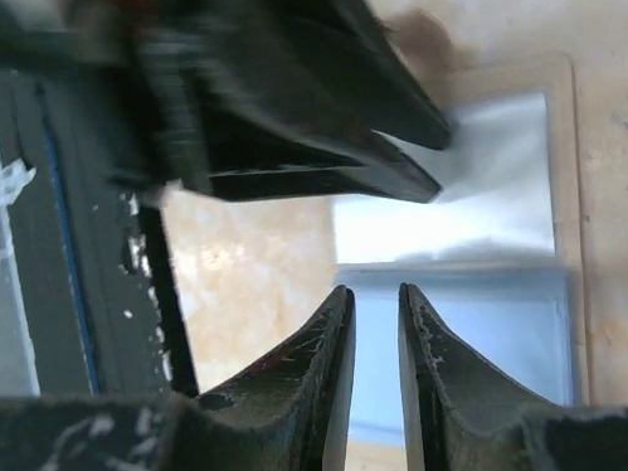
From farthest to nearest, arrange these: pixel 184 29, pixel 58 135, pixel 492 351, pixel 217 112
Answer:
pixel 58 135 → pixel 492 351 → pixel 217 112 → pixel 184 29

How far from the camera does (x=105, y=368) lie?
338 millimetres

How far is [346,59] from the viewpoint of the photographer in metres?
0.164

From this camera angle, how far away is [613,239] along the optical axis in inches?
6.87

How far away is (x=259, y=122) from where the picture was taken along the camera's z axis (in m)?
0.127

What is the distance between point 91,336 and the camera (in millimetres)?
343

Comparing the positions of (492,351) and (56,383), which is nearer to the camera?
(492,351)

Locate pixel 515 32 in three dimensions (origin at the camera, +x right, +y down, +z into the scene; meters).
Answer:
(0.073, -0.074, 0.187)

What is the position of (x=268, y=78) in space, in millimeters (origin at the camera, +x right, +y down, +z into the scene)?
(-9, -35, 121)

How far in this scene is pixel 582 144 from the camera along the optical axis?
0.582 ft

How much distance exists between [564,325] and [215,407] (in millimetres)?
146

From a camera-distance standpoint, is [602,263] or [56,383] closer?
[602,263]

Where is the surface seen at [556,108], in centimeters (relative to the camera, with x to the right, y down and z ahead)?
(8.6, -4.5, 18.1)

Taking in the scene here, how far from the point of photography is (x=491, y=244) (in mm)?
199

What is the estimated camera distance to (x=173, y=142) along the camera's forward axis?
0.146 meters

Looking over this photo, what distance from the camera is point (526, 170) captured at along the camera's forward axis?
0.621ft

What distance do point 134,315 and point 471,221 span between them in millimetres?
204

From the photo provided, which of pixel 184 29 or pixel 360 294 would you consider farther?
pixel 360 294

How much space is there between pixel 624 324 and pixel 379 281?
0.316ft

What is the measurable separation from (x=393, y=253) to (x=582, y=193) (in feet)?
0.258

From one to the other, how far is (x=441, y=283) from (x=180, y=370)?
0.537 feet

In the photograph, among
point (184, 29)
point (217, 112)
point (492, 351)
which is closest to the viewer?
point (184, 29)

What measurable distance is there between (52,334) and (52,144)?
11.5cm
